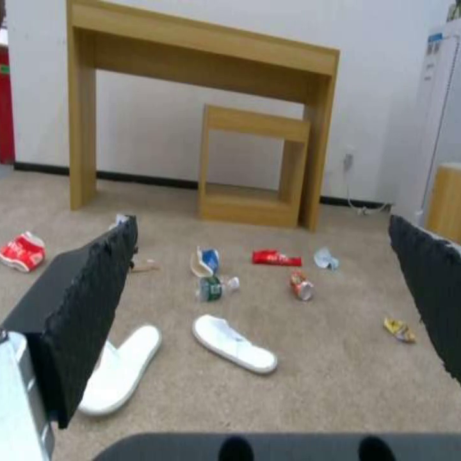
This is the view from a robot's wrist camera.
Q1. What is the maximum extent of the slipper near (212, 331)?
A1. approximately 0.253 meters

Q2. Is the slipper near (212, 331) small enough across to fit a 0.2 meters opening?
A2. yes

